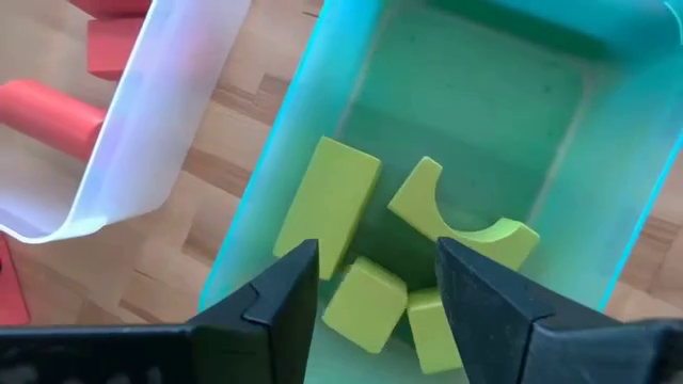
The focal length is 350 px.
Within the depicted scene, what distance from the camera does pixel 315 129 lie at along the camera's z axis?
16.1 cm

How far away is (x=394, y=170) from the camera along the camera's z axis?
0.609ft

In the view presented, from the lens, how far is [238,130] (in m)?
0.20

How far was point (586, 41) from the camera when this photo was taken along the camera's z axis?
0.16 m

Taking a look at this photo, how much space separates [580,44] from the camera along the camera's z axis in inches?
6.57

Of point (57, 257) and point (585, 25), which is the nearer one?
point (585, 25)

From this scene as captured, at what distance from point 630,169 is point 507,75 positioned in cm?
7.5

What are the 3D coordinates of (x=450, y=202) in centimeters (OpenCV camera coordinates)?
(5.4, 0.4, 18.2)

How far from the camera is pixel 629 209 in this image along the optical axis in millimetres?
118

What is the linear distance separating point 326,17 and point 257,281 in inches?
3.87

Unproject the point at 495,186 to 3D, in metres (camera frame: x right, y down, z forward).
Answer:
(0.077, -0.004, 0.179)

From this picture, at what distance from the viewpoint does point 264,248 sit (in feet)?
0.52

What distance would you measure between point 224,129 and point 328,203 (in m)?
0.09

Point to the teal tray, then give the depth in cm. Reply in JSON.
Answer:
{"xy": [598, 160], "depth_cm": 15.6}

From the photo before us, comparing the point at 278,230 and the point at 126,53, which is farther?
the point at 126,53

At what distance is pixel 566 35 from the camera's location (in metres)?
0.17

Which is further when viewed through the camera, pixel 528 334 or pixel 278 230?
pixel 278 230

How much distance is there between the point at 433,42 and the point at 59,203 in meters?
0.24
